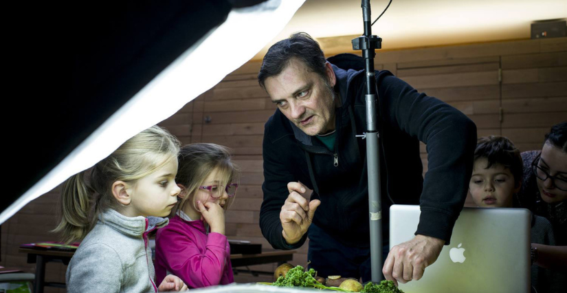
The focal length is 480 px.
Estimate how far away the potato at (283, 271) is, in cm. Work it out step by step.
Endpoints: (291, 264), (275, 280)
Actual size ~ 6.8 cm
Apparent size = sqrt((291 - 275)**2 + (280 - 264)**2) = 23 px
Depth = focal length * actual size / apparent size = 480 * 6.8 / 23 = 141.9 cm
